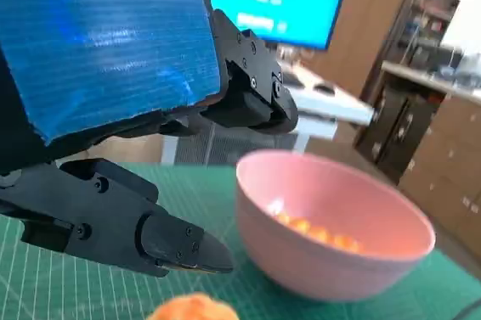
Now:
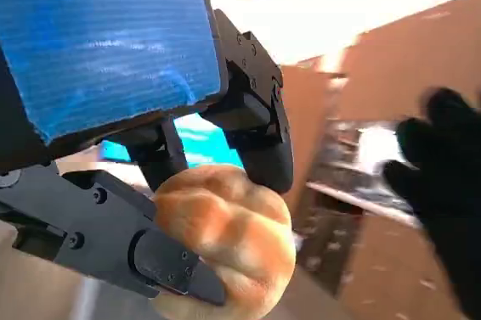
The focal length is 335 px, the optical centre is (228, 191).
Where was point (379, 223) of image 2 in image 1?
[460, 107]
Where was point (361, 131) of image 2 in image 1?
[459, 0]
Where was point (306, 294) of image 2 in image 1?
hidden
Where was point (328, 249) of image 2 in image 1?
[398, 134]
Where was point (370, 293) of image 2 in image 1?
[434, 179]
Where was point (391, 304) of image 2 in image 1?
[455, 190]
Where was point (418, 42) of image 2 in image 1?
out of view
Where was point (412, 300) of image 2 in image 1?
[480, 187]
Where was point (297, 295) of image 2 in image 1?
hidden
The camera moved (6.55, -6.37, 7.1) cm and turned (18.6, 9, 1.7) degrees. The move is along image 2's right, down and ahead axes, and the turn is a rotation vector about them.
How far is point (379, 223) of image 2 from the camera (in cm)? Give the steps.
Same point in image 1: (460, 107)
Lens distortion: small
With the camera's turn undone = (460, 107) rotated by (-18.6, -9, -1.7) degrees = (383, 215)
Shift in y = 215 - 223 = -8 px, too small to triangulate
Estimated depth ~ 237.6 cm
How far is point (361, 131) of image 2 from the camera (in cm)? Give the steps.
Same point in image 1: (459, 0)
Lens distortion: small
With the camera's turn undone = (459, 0) rotated by (-18.6, -9, -1.7) degrees = (365, 130)
Shift in x = 365 - 361 = 4 px, too small to triangulate
Estimated depth ~ 305.6 cm
